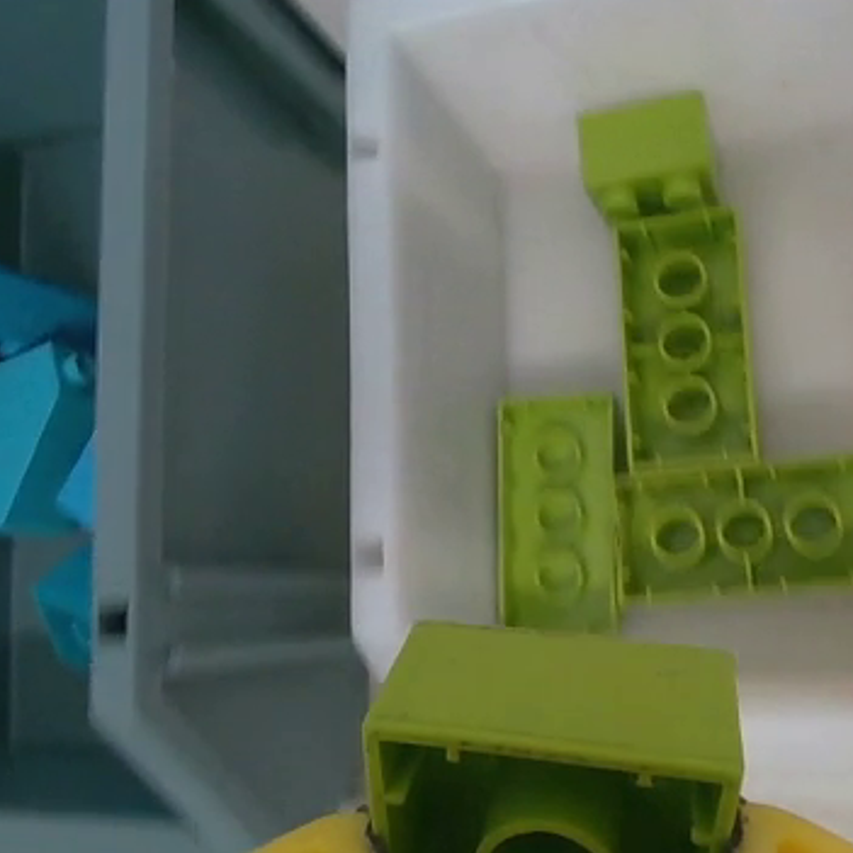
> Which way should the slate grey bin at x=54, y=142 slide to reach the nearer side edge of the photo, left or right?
Left
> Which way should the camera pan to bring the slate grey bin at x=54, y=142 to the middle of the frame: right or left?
Left
